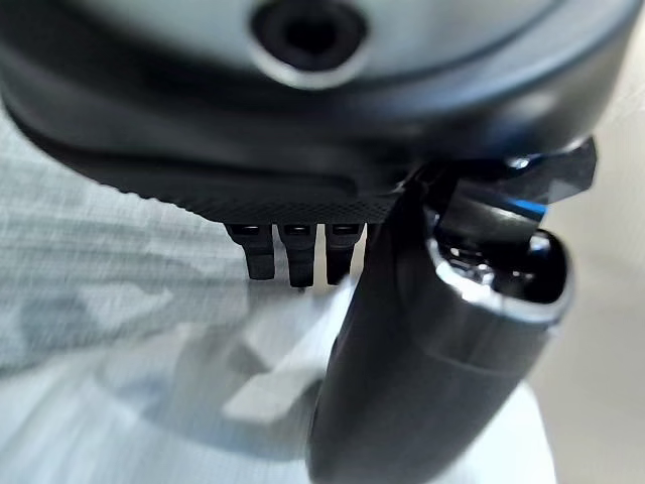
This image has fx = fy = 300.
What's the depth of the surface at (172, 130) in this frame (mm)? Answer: 60 mm.
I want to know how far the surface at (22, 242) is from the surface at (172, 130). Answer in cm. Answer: 16.3 cm.
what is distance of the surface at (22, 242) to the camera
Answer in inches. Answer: 6.2 in.
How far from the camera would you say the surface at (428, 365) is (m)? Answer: 0.065 m.
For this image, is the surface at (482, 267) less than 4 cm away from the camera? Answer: No.
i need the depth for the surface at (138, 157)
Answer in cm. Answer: 6.6 cm.
